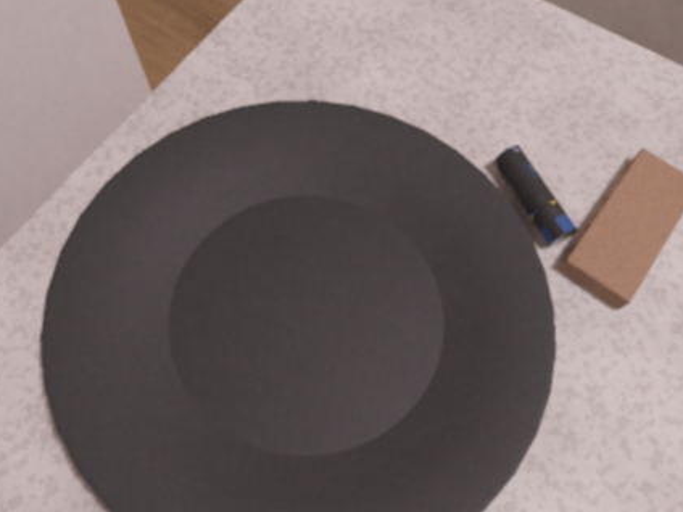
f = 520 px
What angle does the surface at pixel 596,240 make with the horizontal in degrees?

0

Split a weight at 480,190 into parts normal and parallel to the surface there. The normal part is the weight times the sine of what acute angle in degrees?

69

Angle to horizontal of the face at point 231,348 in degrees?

0

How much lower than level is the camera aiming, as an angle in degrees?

64

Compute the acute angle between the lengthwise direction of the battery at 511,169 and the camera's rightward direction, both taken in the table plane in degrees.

64

